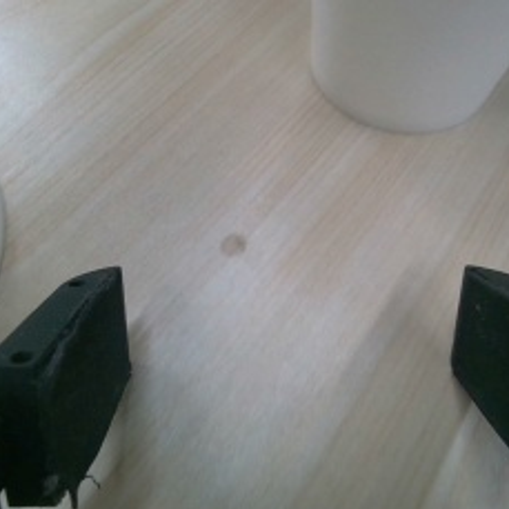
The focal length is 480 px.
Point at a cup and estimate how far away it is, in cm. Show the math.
Pixel: (421, 54)
Edges: (312, 66), (507, 66)
Span in the image = 507 - 312 = 195 px
Physical span ≈ 5.3 cm
Depth = focal length * physical span / span in the image = 480 * 5.3 / 195 = 13.0 cm
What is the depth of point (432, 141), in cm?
13.9
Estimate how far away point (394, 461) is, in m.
0.10
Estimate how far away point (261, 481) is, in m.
0.10
